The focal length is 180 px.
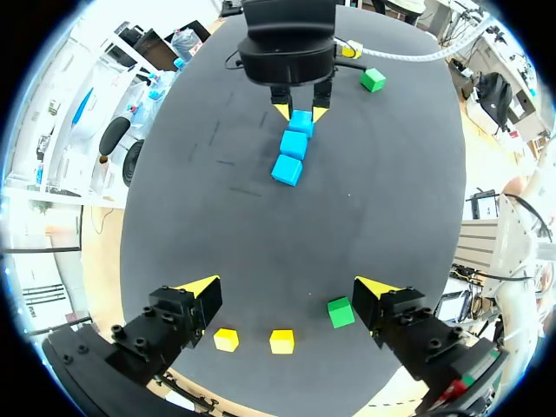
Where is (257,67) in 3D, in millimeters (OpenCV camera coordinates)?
(-19, -98, 93)

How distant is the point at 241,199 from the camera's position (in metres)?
0.27

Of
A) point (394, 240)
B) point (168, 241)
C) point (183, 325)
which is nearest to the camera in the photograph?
point (183, 325)

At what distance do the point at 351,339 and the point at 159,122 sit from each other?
58.1 cm

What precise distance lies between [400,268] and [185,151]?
1.359 ft

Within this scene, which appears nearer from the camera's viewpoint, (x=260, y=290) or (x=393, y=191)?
(x=393, y=191)

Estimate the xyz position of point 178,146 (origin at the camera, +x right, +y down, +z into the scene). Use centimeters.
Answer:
(-21.0, -12.8, 29.4)

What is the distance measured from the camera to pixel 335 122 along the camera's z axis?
9.94 inches

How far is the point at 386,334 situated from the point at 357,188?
8.31 inches

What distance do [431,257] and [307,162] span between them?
0.814ft

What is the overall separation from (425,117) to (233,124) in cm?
34.9

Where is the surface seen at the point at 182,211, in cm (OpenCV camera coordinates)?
(-18.1, -0.1, 28.4)

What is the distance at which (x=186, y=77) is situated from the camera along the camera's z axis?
0.31 meters

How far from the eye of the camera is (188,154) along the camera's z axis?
0.29 m

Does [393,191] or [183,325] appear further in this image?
[393,191]

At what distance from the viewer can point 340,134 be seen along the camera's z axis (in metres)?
0.25

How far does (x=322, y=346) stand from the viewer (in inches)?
9.23

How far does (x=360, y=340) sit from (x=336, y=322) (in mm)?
83

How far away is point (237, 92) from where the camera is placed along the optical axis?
283 millimetres

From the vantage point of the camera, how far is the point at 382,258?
23.1cm

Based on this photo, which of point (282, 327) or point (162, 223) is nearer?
point (282, 327)

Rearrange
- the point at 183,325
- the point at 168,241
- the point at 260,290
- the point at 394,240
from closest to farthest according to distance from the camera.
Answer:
the point at 183,325, the point at 394,240, the point at 260,290, the point at 168,241

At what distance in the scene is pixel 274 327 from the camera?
24.9 cm
